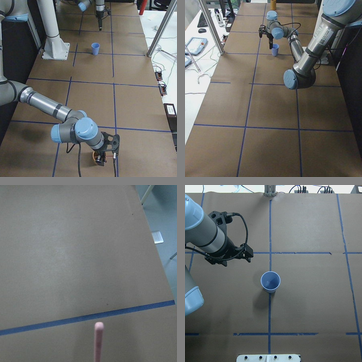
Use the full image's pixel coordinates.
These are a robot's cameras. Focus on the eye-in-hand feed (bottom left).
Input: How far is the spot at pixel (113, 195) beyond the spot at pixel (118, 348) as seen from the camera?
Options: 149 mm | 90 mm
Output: 149 mm
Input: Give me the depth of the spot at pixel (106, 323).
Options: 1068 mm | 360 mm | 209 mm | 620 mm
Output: 360 mm
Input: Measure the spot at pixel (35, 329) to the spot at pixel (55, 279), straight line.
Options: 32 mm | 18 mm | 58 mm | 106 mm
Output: 106 mm
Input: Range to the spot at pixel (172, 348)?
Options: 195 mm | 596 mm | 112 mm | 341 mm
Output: 341 mm
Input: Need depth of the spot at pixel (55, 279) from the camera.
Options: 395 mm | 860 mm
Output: 395 mm
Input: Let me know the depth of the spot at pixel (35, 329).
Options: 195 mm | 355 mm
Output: 355 mm
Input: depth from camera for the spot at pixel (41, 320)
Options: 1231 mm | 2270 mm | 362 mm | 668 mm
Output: 362 mm
